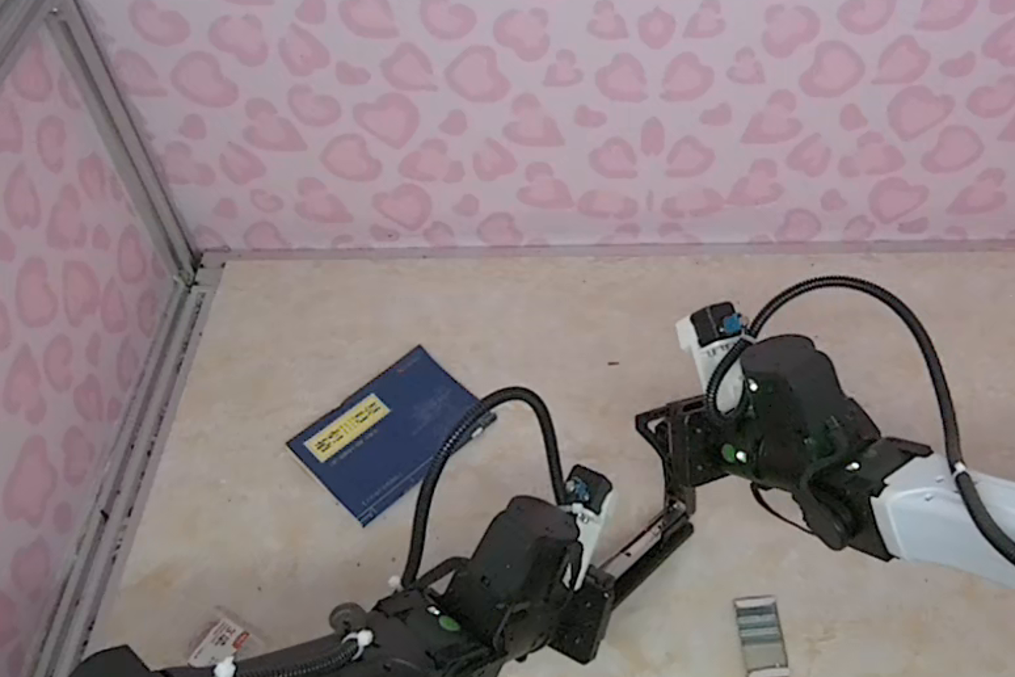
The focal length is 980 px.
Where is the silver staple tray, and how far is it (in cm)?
(759, 629), 91.5 cm
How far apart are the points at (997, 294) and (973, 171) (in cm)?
15.3
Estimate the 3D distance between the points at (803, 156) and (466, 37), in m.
0.41
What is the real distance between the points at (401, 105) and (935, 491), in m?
0.73
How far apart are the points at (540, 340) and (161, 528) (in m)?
0.45
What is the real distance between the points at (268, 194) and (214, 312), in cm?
15.6
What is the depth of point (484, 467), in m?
1.04
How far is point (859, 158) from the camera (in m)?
1.16
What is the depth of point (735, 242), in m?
1.26
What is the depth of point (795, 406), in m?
0.71
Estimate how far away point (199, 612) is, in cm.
93.8
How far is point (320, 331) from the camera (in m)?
1.16
